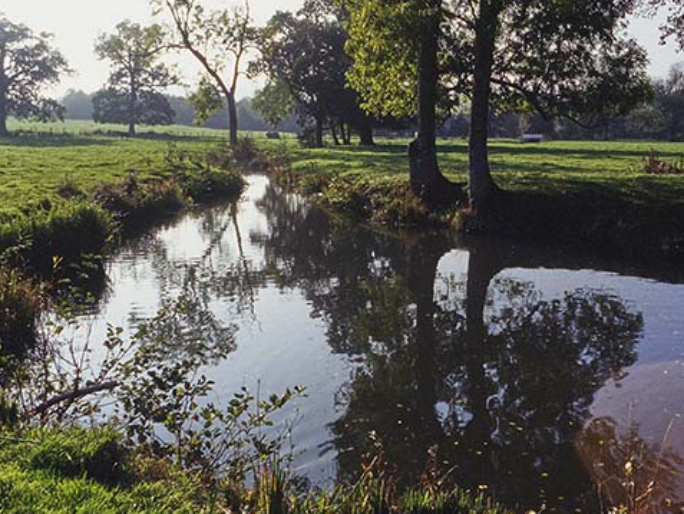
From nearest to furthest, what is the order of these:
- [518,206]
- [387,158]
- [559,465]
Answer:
[559,465] < [518,206] < [387,158]

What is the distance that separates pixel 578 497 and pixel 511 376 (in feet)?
8.88

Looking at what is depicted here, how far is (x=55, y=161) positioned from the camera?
104 feet

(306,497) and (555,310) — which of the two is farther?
(555,310)

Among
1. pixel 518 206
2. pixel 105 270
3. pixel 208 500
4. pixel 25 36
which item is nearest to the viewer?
pixel 208 500

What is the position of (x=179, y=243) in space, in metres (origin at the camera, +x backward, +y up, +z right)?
(-18.12, 0.41, -4.55)

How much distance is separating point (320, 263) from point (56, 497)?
11291mm

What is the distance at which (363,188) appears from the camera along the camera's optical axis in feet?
79.9

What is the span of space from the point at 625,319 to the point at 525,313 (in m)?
1.64

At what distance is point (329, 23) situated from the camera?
55.0 metres

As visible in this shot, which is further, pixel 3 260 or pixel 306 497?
pixel 3 260

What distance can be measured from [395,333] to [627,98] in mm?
14001

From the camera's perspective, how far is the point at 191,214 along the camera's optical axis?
23898 mm

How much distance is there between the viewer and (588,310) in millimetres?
10368

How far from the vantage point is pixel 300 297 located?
1207cm

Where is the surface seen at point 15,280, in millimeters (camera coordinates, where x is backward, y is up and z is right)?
(-9733, -334, -4804)

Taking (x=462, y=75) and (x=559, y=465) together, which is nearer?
(x=559, y=465)

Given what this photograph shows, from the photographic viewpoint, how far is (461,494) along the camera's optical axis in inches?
187

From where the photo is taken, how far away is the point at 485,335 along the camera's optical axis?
9.41m

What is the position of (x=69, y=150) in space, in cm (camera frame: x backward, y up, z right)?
(-4359, 728, -1823)

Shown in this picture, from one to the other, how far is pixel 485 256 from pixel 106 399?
1040cm

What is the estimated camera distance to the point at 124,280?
1326cm

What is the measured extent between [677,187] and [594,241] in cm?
430
